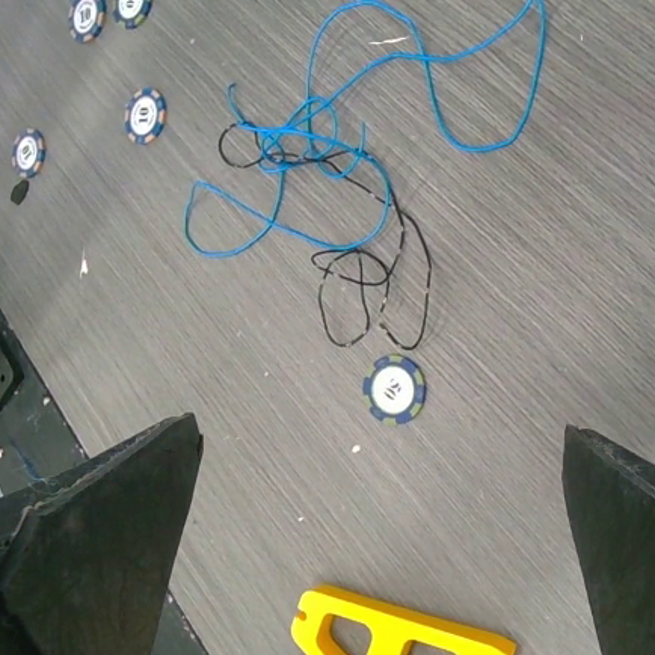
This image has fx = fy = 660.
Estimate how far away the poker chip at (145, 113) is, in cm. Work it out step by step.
Actual size ≈ 4.0 cm
Endpoints: (145, 89), (145, 144)
Size in the image = 144 - 89 = 55 px
Distance from the camera = focal length * actual size / size in the image = 660 * 4.0 / 55 = 48.0 cm
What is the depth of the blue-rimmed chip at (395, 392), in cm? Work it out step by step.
Actual size ≈ 3.9 cm
Endpoints: (384, 356), (405, 421)
Size in the image = sqrt((405 - 384)^2 + (421 - 356)^2) = 68 px
Distance from the camera = focal length * actual size / size in the image = 660 * 3.9 / 68 = 37.9 cm
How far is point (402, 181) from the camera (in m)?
0.377
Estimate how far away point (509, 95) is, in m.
0.347
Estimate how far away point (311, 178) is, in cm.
40.7
